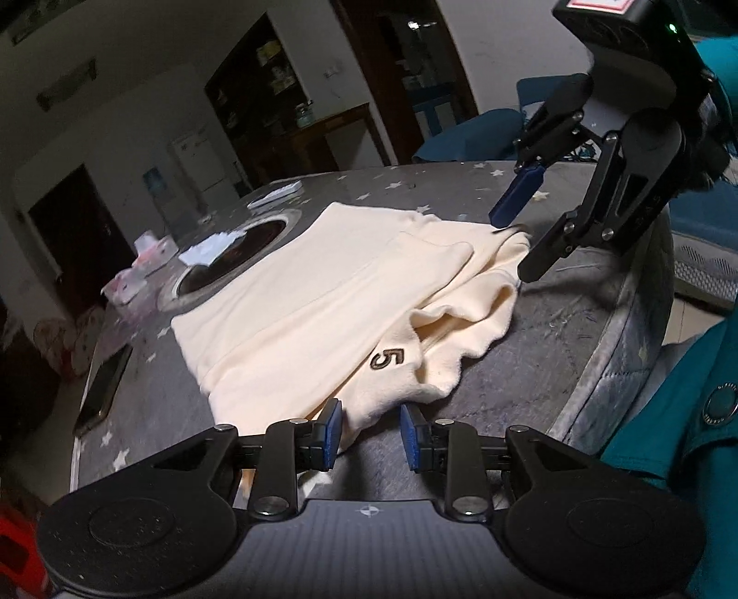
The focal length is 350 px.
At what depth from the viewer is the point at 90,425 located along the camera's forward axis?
0.294m

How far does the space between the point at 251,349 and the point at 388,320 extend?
0.103 metres

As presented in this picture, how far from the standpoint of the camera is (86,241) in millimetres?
3280

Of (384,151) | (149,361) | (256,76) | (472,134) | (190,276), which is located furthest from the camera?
(256,76)

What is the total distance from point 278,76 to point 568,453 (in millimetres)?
3828

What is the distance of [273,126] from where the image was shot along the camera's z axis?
3525 millimetres

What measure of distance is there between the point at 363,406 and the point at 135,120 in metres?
5.231

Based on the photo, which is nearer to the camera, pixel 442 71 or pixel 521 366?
pixel 521 366

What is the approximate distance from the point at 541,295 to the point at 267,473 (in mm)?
199

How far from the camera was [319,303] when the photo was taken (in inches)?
10.37

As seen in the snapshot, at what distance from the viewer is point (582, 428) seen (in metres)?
0.136

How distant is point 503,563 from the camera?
0.042 m

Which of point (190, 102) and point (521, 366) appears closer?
point (521, 366)

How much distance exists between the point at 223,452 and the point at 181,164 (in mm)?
4737

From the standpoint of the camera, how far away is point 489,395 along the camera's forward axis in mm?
167

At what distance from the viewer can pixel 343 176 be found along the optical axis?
2.312ft

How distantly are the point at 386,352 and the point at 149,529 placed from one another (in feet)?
0.509

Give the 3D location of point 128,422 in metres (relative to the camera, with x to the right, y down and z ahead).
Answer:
(-0.246, 0.100, 0.274)

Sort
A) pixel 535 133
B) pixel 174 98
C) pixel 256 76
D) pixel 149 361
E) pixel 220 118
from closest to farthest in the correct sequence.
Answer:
pixel 535 133, pixel 149 361, pixel 256 76, pixel 174 98, pixel 220 118

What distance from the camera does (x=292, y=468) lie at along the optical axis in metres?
0.075

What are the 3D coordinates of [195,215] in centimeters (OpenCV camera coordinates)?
(-243.4, -150.3, 415.0)

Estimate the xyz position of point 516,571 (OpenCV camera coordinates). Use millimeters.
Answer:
(23, 39, 40)

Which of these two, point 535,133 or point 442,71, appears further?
point 442,71
